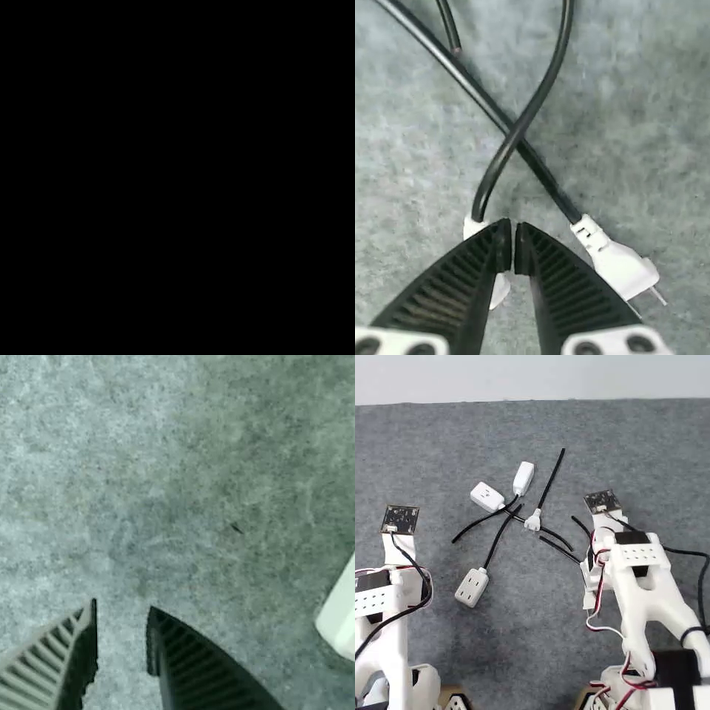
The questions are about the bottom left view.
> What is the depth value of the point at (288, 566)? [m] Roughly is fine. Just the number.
0.13
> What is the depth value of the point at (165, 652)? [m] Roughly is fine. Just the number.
0.11
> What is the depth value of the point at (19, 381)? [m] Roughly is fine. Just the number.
0.12
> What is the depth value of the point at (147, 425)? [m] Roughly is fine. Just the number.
0.12
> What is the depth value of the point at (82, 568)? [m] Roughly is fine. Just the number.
0.13
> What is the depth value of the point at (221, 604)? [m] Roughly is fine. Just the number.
0.13
